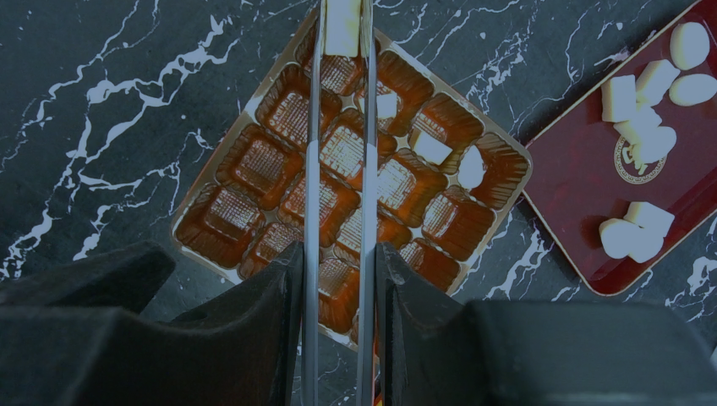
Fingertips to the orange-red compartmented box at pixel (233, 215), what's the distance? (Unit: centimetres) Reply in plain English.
14.8 centimeters away.
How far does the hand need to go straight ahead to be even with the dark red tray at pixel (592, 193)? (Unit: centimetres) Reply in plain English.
Around 13.5 centimeters forward.
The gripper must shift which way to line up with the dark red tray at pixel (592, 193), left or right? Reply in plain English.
My answer: right.
